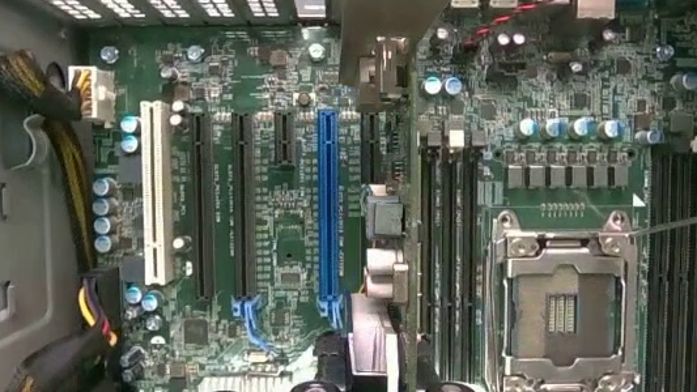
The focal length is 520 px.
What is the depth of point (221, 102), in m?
0.25
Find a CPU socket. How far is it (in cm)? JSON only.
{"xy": [560, 327], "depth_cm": 25.4}
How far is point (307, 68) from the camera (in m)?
0.25
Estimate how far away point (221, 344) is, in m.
0.26
